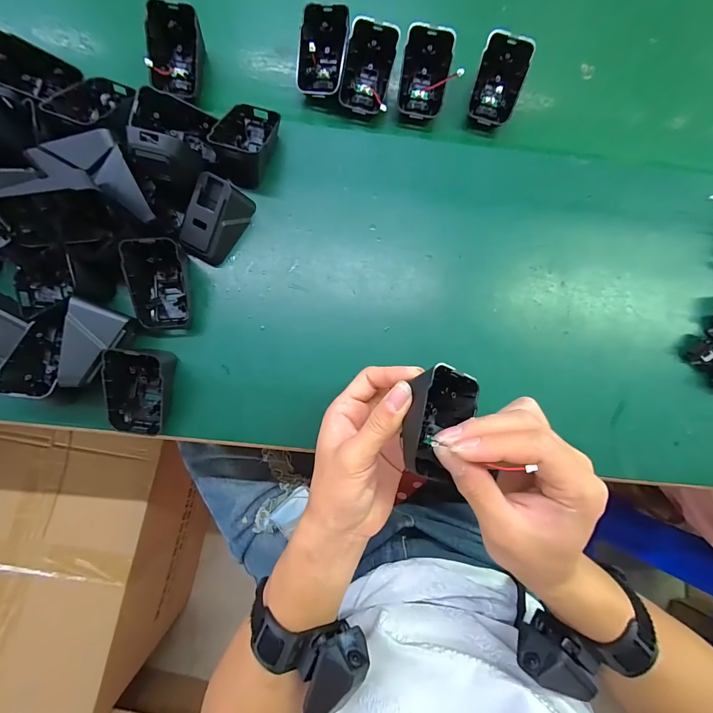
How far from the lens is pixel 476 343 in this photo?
318 mm

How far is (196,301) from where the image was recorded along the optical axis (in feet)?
0.993

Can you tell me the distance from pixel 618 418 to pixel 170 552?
2.679ft

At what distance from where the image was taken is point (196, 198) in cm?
28.2

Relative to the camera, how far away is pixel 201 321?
303 mm

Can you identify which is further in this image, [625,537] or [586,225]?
[625,537]

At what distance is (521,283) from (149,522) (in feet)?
2.225

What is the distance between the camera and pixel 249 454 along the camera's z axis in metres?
0.403

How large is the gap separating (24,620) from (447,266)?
0.824 m

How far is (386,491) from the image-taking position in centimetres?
25.8

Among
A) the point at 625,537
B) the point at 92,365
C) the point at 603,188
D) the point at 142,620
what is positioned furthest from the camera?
the point at 625,537

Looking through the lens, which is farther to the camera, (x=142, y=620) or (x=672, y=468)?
(x=142, y=620)

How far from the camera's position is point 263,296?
0.306 metres

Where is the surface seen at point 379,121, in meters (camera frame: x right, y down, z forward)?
(0.023, -0.234, 0.346)

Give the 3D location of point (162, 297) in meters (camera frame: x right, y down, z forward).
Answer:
(-0.167, -0.051, 0.300)

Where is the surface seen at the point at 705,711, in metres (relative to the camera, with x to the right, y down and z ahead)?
(0.251, 0.256, 0.251)

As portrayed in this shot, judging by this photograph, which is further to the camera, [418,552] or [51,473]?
[51,473]

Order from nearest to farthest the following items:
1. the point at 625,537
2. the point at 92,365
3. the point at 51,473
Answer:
the point at 92,365, the point at 51,473, the point at 625,537

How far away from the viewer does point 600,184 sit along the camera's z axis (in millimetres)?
338

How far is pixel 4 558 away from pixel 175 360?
581mm

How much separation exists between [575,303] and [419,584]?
31.0 cm

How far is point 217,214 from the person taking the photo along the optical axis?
282mm

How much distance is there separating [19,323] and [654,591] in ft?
5.024
